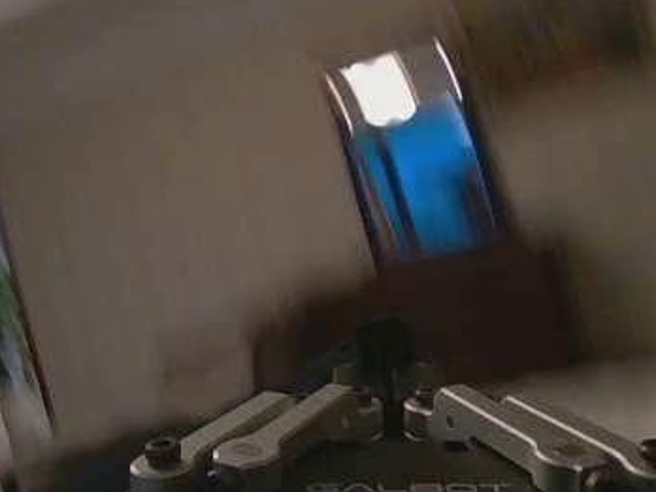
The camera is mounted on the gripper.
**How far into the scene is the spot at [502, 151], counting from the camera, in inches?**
127.9 inches.

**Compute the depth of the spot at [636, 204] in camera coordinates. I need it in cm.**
314.5 centimetres.

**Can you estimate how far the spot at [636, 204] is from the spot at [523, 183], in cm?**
48.7 centimetres.

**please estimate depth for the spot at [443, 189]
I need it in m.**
3.337 metres.

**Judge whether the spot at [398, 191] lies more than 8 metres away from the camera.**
No.

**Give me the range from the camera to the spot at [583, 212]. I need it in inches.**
126.4 inches.

